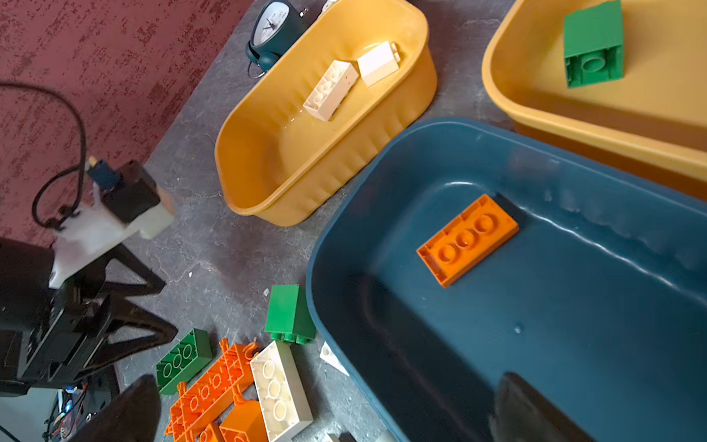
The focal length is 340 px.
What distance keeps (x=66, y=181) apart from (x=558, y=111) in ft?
2.549

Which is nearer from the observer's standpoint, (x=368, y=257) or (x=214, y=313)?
(x=368, y=257)

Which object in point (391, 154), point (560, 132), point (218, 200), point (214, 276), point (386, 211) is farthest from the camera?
point (218, 200)

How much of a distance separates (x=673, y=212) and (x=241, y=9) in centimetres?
78.2

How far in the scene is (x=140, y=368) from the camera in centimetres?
41.0

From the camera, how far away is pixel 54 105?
543 millimetres

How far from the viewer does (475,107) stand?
310 mm

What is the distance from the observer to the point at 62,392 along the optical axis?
0.431m

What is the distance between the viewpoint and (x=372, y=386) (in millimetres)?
201

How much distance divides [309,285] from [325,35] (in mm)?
280

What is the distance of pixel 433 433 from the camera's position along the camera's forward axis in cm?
20.0

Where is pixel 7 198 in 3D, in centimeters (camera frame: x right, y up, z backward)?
(-61.8, 3.6, -54.9)

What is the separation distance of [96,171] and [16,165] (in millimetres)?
529

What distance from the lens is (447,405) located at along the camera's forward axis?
23.2cm

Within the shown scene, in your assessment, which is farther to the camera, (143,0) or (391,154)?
(143,0)

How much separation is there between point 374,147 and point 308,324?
16.3cm

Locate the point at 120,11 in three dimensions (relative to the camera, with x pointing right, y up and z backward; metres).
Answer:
(-0.418, 0.349, -0.556)

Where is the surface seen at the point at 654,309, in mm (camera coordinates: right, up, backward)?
(161, -44, -204)

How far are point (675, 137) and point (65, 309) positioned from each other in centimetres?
40.2

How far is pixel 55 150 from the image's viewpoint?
57.0 centimetres

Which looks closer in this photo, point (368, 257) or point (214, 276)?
point (368, 257)

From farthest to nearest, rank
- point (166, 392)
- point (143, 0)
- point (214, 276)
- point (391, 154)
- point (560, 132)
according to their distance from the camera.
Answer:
point (143, 0), point (214, 276), point (166, 392), point (391, 154), point (560, 132)

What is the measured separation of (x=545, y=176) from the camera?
215 millimetres
